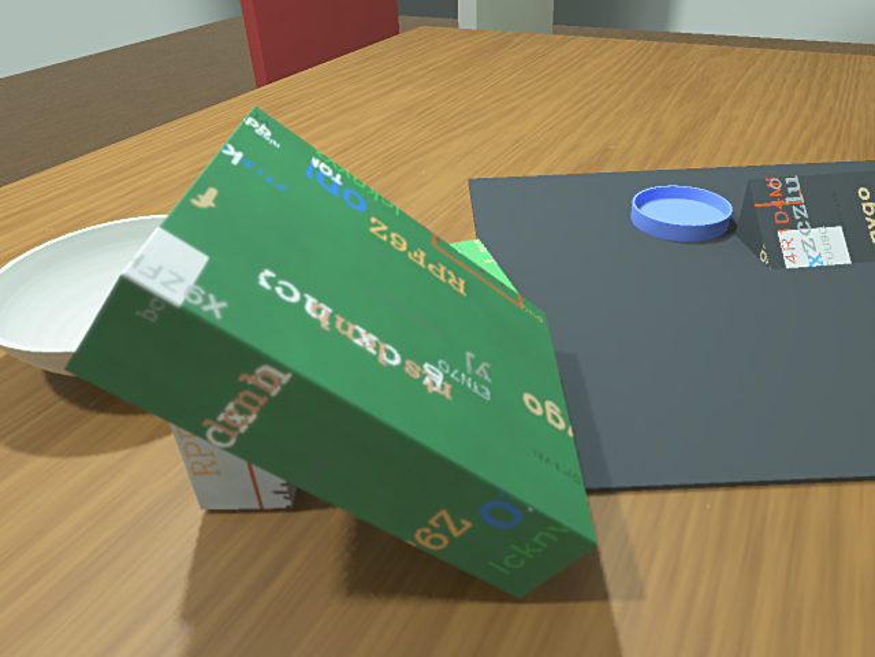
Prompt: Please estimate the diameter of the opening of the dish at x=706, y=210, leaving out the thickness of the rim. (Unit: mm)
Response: 56 mm

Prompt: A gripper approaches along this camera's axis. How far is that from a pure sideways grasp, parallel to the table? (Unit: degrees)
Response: 35 degrees

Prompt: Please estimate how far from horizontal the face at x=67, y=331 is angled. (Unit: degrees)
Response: 35 degrees

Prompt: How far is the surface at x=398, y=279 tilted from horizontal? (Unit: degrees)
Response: 41 degrees

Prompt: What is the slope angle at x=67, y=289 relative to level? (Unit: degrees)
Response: 51 degrees

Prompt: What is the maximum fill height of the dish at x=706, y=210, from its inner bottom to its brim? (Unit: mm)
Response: 8 mm

